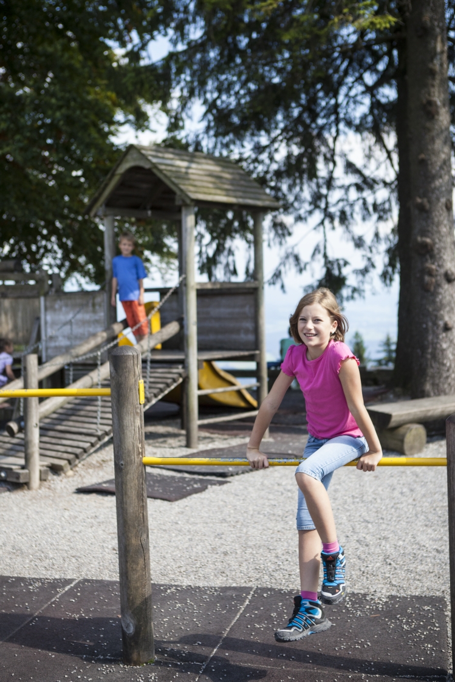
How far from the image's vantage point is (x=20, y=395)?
3.61 meters

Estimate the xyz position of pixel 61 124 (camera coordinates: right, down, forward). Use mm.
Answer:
(-3317, -4322, 14336)

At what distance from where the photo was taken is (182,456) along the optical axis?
27.3ft

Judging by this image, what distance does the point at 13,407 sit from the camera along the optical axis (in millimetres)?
11570

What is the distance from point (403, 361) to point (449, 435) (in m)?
10.9

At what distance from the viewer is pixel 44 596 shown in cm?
406

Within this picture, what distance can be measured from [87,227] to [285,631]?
1504 cm

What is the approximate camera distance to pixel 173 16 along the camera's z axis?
13078 mm

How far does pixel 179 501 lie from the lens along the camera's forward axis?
20.7 feet

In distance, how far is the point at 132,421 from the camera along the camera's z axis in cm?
312

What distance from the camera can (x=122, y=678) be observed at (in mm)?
2990

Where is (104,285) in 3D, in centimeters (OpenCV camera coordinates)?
(-176, -79, 1028)

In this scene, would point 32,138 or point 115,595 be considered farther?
point 32,138

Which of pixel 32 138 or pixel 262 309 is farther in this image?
pixel 32 138

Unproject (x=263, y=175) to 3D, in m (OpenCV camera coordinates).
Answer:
(0.71, -3.22, 14.00)

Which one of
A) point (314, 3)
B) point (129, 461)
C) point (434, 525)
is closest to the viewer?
point (129, 461)

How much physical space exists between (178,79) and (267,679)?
12045 mm

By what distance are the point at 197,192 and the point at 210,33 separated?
15.1 ft

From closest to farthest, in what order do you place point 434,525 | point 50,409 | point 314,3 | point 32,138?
point 434,525 → point 50,409 → point 314,3 → point 32,138

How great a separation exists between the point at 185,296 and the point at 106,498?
3.22 m

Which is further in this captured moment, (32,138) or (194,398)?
(32,138)

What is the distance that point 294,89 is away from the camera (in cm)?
1295

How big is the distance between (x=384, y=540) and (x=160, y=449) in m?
4.36
